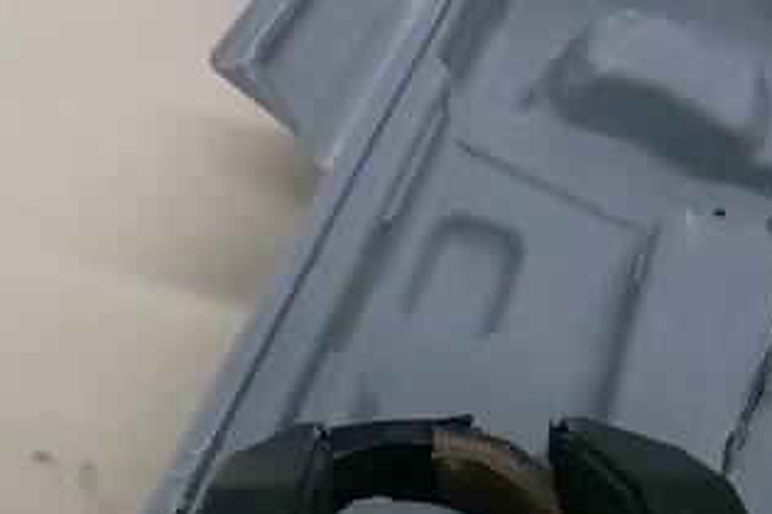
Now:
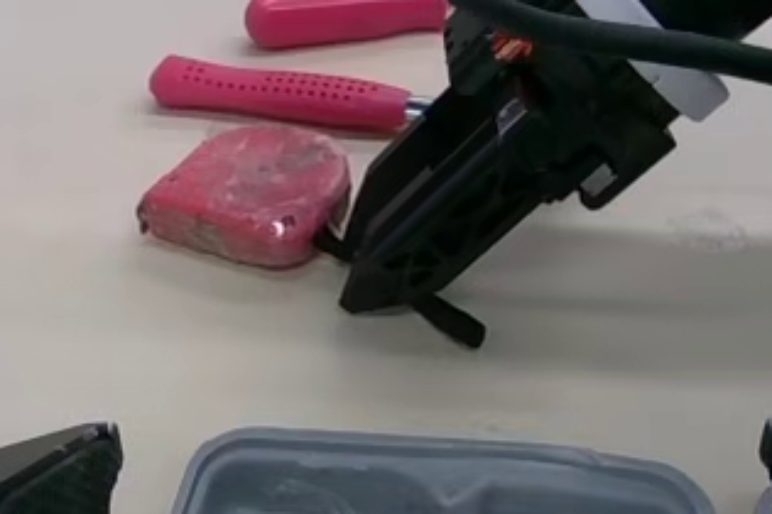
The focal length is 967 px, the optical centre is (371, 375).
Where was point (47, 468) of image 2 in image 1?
on the gripper
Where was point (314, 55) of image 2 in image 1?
out of view
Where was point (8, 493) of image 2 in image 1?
on the gripper
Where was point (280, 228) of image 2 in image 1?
out of view
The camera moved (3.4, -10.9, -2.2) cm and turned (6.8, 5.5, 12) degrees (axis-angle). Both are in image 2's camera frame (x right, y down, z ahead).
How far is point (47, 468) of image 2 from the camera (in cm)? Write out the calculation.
Same point in image 1: it moves with the camera, so can't triangulate
Depth by eye ≈ 8.5 cm
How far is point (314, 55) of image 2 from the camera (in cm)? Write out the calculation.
Same point in image 1: out of view, so can't triangulate
Depth by eye ≈ 41.7 cm
